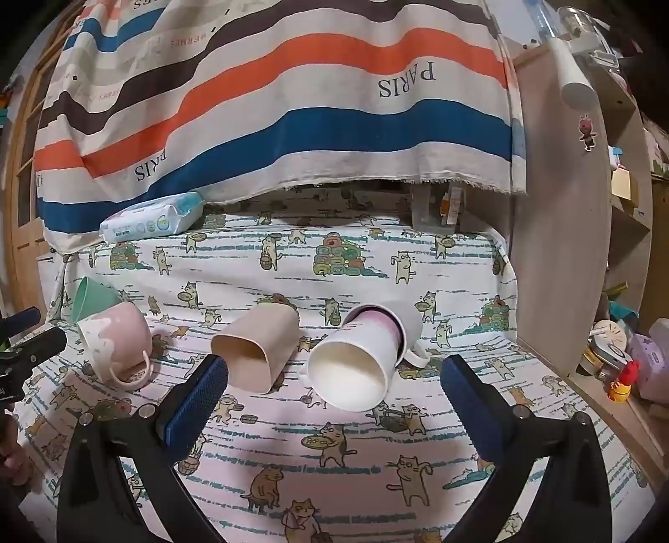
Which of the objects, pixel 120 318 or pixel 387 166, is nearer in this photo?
pixel 120 318

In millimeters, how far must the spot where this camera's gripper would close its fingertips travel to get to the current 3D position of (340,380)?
140

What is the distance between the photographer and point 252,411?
0.720 ft

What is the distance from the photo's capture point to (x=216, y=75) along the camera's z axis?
0.998 ft

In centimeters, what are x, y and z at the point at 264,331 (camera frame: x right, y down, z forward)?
(-7.2, 5.1, 25.3)

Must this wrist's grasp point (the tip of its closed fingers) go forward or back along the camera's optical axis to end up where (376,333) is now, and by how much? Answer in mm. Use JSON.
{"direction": "forward", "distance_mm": 107}

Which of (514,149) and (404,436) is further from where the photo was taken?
(514,149)

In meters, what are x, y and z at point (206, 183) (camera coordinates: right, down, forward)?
(-0.236, -0.180, 0.407)

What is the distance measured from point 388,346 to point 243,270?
0.805ft

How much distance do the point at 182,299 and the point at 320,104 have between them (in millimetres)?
373

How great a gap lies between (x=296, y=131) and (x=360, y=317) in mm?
254

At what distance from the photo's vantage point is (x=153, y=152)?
1.291ft

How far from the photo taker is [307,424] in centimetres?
20.9

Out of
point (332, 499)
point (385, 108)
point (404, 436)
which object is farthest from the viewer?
point (385, 108)

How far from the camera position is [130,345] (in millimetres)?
228

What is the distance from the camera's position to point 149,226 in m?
0.345

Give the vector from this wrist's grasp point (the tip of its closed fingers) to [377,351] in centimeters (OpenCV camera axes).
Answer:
(3.5, 2.2, 8.0)

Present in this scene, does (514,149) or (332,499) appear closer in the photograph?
(332,499)

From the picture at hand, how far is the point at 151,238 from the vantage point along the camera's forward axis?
1.178 feet

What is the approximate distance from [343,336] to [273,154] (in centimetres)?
28.7

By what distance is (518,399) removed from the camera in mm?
214

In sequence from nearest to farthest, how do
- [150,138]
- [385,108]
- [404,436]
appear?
[404,436], [385,108], [150,138]

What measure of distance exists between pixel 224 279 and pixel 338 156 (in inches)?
9.83

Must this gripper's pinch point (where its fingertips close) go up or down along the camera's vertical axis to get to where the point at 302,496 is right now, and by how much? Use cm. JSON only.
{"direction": "down", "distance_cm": 11.5}

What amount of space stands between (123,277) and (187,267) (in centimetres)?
15.3

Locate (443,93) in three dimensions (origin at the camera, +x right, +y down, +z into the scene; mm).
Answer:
(145, -252, 252)

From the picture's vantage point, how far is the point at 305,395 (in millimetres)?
250
